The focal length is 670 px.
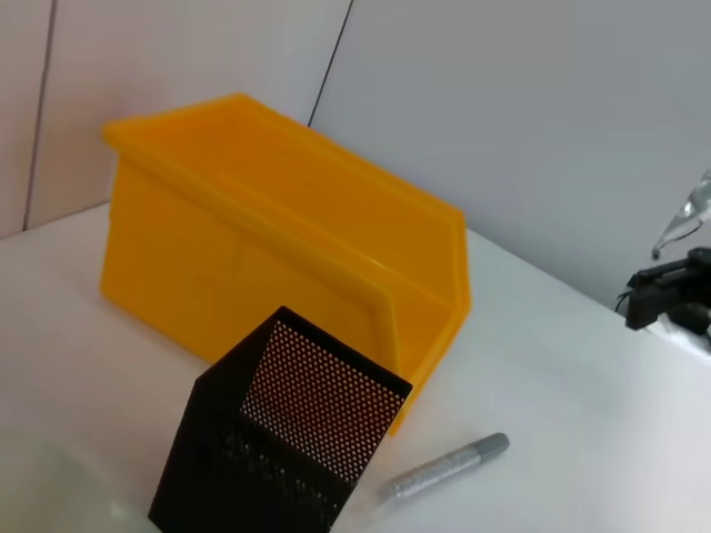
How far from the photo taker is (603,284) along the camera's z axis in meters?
0.736

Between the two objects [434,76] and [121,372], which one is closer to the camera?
[121,372]

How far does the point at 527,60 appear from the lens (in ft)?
2.249

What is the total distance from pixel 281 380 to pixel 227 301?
80mm

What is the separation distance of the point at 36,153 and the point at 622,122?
20.81 inches

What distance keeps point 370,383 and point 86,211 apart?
30.6cm

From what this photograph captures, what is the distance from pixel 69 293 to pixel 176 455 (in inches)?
7.90

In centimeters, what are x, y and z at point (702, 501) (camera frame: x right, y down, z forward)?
(25.2, 16.6, 48.5)

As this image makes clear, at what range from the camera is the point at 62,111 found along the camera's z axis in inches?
17.31

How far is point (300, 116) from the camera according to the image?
77.0 cm

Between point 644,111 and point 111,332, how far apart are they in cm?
53.0

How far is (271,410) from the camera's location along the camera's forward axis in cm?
33.3

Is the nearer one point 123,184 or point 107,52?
point 123,184

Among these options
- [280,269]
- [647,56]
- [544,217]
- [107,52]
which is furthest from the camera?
[544,217]

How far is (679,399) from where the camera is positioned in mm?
590

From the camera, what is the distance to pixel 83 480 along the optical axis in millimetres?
266

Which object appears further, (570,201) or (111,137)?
(570,201)

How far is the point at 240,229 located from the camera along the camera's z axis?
1.169 feet

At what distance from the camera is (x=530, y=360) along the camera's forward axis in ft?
1.823

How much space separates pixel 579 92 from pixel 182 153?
42.7cm

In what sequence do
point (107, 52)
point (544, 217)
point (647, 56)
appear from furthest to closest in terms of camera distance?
point (544, 217)
point (647, 56)
point (107, 52)

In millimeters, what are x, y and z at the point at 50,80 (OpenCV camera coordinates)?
(-182, -115, 417)

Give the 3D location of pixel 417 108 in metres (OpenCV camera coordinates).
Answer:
(0.077, -0.178, 0.749)
